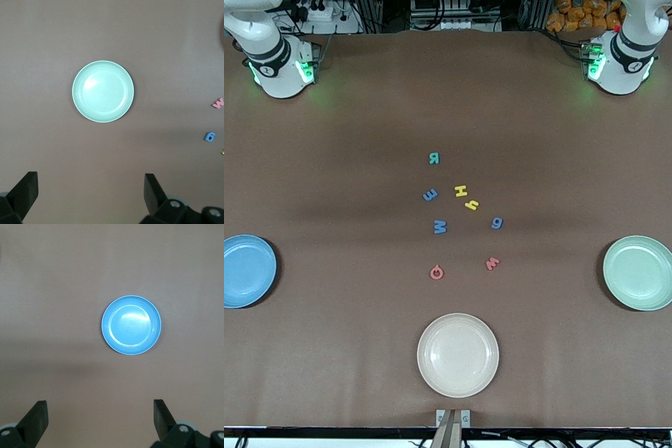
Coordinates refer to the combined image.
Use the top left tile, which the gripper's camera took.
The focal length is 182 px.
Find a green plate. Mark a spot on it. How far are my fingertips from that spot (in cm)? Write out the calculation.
Where the fingertips would meet: pixel (91, 182), depth ≈ 16.4 cm
Green plate: pixel (103, 92), depth ≈ 60.1 cm
Forward = object depth − fingertip depth = 60.1 − 16.4 = 43.7 cm
Right of the fingertips ≈ 1.2 cm
Down from the fingertips ≈ -13.5 cm
Distance = √(forward² + right² + down²) = √(43.7² + 1.2² + (-13.5)²) = 45.8 cm
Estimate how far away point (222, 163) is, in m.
0.63
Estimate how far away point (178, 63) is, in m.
0.58
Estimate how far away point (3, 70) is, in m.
0.61
